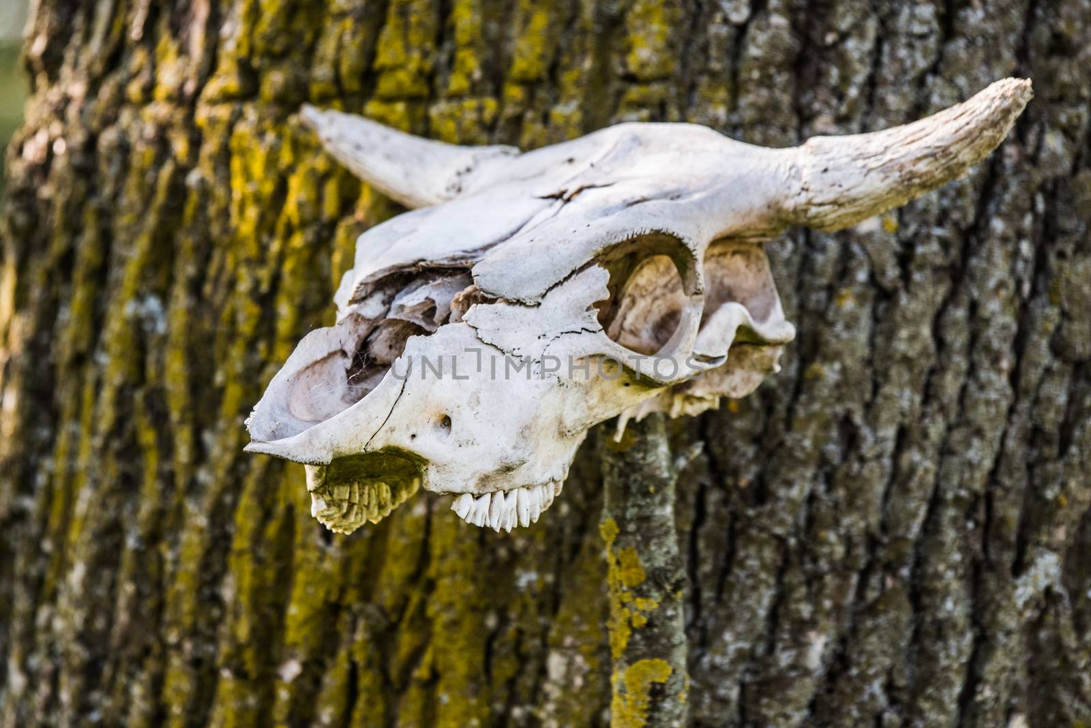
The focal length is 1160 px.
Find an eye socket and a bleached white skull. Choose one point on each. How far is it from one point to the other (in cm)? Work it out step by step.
Eye socket: at (643, 302), depth ≈ 69.0 cm
Bleached white skull: at (563, 296), depth ≈ 62.9 cm
Offset in the image plane ≈ 4.8 cm
Depth offset = 69.0 − 62.9 = 6.1 cm
Distance = √(offset in the image plane² + depth offset²) = √(4.8² + 6.1²) = 7.8 cm
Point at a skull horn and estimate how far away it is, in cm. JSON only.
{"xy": [900, 159], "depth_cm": 65.8}
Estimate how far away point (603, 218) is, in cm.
65.6
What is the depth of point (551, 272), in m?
0.628
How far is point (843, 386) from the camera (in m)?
0.932
